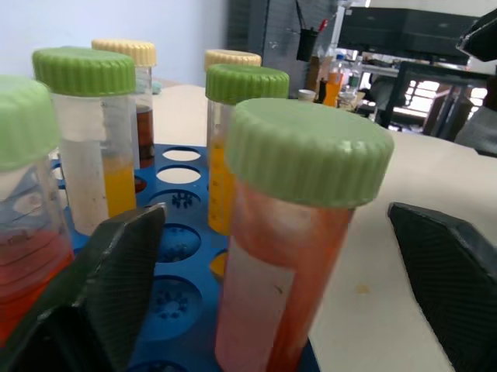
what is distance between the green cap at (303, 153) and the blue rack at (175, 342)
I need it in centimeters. 7.7
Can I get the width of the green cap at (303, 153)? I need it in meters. 0.034
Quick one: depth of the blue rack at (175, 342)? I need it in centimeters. 9.7
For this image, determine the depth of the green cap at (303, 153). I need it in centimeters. 5.8
